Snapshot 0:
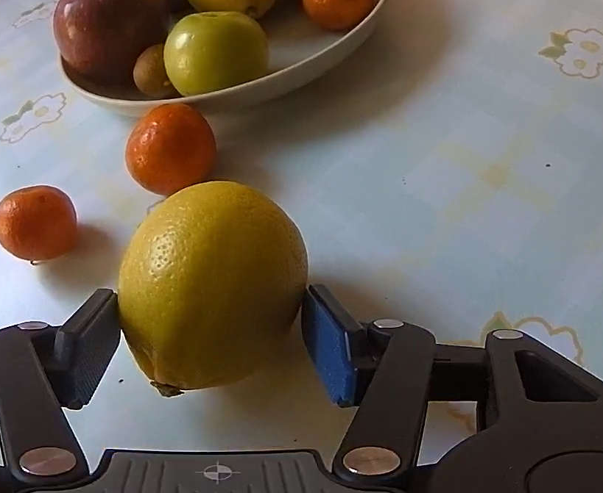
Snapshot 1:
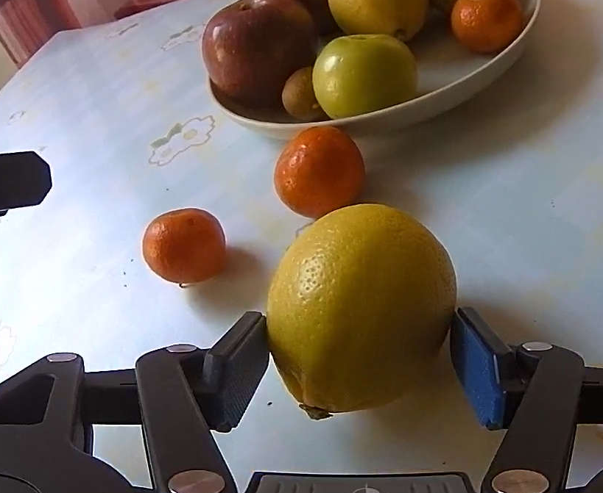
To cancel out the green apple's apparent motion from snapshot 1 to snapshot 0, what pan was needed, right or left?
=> left
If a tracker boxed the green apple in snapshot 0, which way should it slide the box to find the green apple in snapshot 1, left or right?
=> right
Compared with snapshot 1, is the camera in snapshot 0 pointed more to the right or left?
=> right
